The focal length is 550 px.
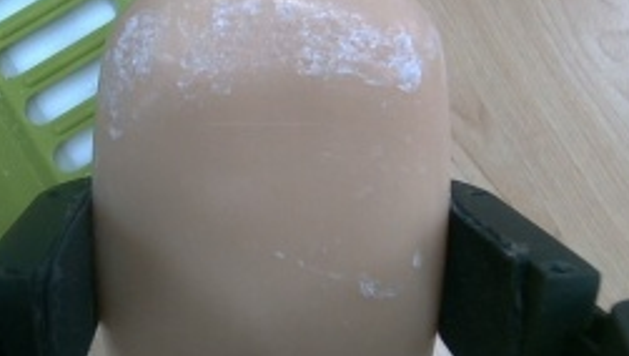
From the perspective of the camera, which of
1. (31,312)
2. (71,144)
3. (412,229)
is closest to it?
(31,312)

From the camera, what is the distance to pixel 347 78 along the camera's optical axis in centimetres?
7.2

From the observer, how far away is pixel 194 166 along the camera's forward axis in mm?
72

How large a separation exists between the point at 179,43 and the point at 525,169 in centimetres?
16.1

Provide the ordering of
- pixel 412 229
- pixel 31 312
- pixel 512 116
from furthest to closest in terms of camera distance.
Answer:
1. pixel 512 116
2. pixel 412 229
3. pixel 31 312

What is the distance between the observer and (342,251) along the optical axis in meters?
0.076

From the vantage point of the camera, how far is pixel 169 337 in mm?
75

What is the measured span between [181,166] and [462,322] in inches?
1.88

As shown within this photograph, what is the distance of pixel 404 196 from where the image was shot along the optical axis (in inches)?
3.07

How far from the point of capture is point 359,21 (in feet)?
0.235

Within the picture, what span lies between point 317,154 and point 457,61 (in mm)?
141

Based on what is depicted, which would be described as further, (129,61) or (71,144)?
(71,144)

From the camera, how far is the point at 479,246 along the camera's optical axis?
0.080m

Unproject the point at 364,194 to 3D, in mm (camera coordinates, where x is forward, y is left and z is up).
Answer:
(76, -6, -2)

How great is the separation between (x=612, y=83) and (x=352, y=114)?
0.172m

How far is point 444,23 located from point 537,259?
143 mm

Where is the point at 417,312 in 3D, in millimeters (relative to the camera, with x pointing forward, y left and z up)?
(83, -15, -20)

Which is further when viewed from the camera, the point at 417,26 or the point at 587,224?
the point at 587,224

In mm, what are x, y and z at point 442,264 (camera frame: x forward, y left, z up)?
(87, -19, -13)

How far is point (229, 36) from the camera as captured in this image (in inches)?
2.76

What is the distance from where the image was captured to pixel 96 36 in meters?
0.163
